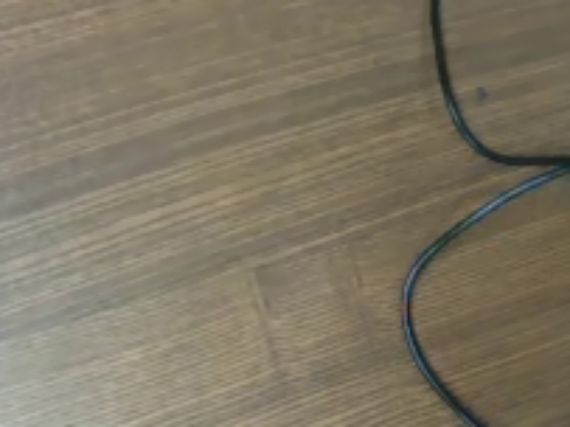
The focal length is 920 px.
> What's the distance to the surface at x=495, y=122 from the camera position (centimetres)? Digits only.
37
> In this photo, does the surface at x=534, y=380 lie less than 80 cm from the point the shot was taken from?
Yes
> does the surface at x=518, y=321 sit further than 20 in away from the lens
No
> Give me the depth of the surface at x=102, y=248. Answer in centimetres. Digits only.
34
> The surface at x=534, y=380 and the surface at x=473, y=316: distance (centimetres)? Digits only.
4
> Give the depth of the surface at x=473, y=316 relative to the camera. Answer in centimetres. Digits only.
35
